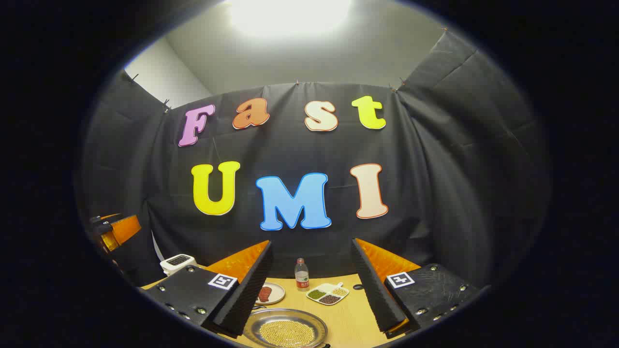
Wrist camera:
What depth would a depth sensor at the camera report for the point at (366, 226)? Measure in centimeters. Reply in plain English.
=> 69.6 cm.
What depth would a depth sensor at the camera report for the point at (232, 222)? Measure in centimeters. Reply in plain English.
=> 68.9 cm.
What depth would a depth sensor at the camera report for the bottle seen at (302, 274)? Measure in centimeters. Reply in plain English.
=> 54.8 cm.
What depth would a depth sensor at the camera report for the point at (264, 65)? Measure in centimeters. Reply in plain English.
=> 163.5 cm.
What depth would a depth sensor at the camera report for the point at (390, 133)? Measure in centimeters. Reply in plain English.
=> 78.0 cm.
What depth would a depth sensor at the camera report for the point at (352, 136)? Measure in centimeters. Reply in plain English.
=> 77.3 cm.
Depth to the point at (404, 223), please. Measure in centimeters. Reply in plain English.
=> Around 68.5 cm.
